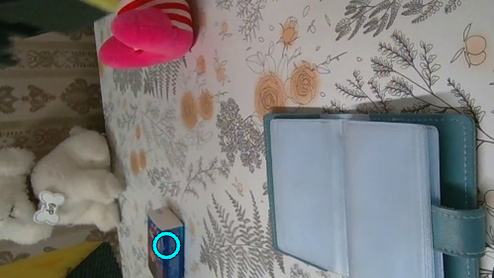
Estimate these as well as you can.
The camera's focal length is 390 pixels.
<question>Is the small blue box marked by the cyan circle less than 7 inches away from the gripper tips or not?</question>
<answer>No</answer>
